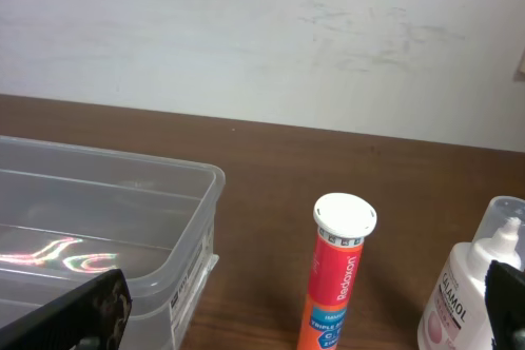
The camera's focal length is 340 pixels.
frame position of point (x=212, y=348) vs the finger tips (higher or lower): Lower.
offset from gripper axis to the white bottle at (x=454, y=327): Right 10.4 cm; down 11.7 cm.
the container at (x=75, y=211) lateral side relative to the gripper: Left.
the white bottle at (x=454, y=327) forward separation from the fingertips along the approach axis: 8.4 cm.
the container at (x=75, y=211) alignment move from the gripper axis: Left 20.7 cm; down 10.4 cm.
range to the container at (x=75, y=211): 32.1 cm.
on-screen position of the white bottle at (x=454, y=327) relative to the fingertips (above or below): Below.
